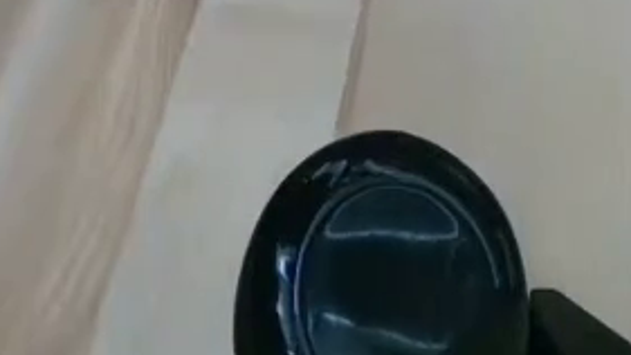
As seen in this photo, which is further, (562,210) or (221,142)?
(221,142)

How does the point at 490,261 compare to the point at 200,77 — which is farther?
the point at 200,77

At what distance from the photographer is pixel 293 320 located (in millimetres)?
122

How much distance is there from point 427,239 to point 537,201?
6.7cm

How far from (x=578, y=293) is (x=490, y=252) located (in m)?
0.061

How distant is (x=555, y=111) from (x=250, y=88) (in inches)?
3.16

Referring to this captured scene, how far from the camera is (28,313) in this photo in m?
0.181

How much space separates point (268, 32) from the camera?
8.07 inches

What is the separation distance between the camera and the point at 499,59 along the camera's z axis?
0.192 metres

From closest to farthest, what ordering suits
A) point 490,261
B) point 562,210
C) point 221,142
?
point 490,261, point 562,210, point 221,142

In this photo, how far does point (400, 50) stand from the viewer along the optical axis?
197 millimetres

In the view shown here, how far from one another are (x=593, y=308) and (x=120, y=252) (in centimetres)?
11.3

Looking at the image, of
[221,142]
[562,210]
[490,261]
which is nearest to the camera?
[490,261]

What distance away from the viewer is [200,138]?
0.194 m

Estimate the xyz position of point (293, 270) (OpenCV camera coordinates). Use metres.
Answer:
(-0.003, 0.016, 0.125)

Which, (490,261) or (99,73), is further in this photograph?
(99,73)

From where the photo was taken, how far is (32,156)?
0.198m

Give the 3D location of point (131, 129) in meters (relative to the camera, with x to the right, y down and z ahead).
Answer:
(-0.045, -0.012, 0.198)

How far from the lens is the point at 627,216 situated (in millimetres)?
169

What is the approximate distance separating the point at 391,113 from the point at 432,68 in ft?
0.057

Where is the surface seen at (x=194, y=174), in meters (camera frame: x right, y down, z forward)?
(-0.029, -0.001, 0.190)

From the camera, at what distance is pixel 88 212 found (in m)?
0.189

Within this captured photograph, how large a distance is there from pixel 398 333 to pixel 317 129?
3.34 inches
